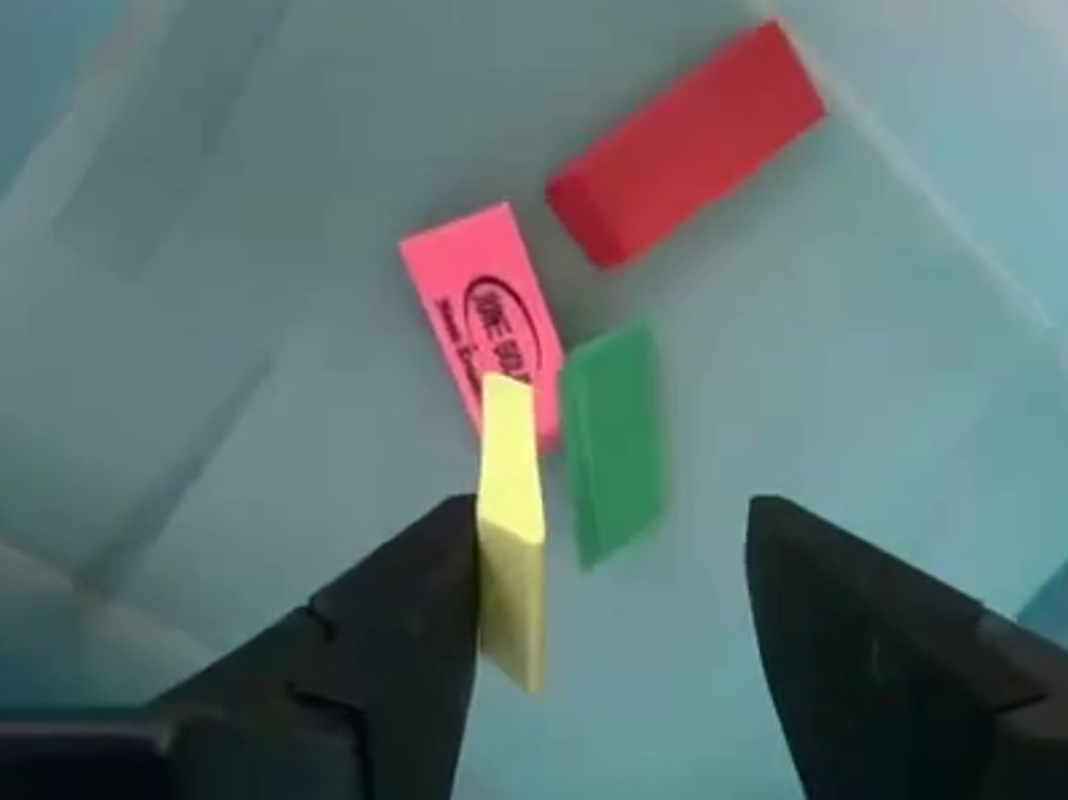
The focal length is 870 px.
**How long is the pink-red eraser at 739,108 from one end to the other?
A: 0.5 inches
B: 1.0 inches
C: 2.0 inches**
C

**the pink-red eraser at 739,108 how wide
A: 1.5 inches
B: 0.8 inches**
B

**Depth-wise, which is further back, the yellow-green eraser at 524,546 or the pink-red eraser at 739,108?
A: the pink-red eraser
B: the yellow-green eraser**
A

